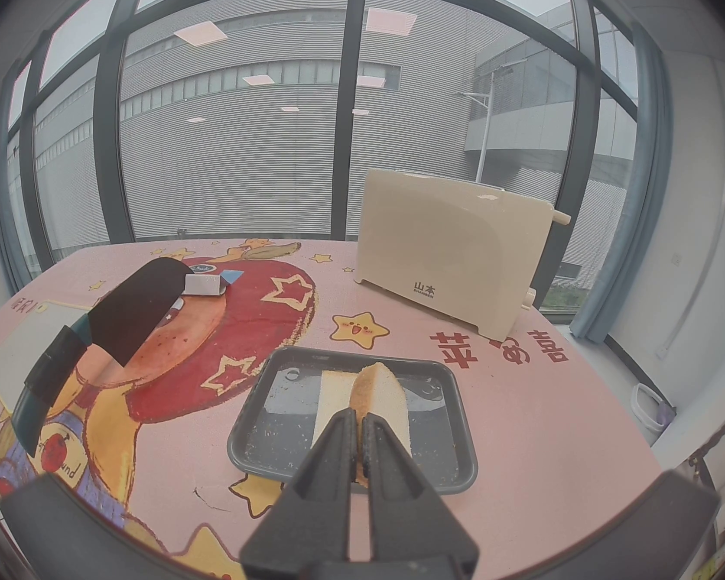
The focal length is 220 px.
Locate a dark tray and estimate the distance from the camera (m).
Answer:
(431, 450), 0.131 m

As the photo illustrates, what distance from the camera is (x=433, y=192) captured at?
22.9 centimetres

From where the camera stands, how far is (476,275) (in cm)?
23.1

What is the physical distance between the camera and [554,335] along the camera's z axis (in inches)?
10.36

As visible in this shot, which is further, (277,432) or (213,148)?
(213,148)

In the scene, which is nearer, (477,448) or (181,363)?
(477,448)

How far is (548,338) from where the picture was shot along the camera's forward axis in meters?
0.257

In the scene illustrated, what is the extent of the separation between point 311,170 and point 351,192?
0.244 meters

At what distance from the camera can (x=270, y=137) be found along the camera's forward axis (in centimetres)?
99.6

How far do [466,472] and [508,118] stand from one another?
1.530 m

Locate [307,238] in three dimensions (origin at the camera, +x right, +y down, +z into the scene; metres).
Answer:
(-0.314, -0.300, 1.275)

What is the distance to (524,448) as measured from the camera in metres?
0.129

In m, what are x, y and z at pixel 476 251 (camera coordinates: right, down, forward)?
(0.120, -0.041, 0.223)

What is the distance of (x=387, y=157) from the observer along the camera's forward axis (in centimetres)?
104.2

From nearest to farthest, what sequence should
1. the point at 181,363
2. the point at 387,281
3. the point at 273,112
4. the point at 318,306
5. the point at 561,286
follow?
the point at 181,363 → the point at 318,306 → the point at 387,281 → the point at 273,112 → the point at 561,286

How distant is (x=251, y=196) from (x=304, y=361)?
124.4 centimetres

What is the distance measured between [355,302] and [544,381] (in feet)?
0.791

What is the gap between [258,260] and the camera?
385 millimetres
